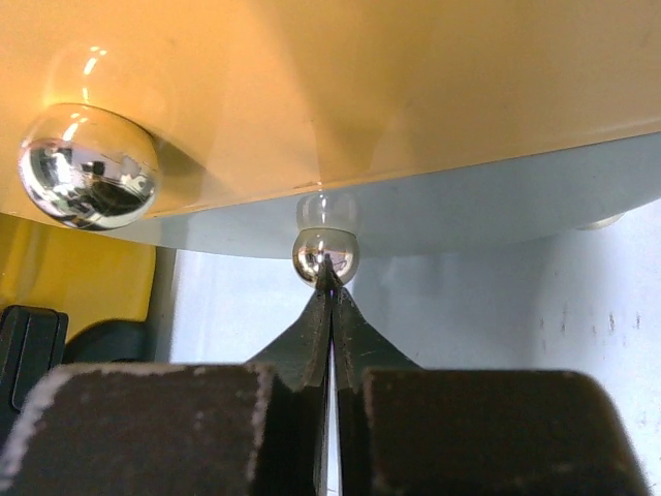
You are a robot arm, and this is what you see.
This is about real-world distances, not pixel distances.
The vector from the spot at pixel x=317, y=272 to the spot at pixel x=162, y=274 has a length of 18 cm.
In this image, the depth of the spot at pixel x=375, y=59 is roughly 6 cm.
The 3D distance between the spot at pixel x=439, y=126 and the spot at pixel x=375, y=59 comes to 2 cm.
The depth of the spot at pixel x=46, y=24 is 6 cm.
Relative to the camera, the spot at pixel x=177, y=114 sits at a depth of 8 cm.
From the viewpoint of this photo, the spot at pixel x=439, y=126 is 8 cm away.
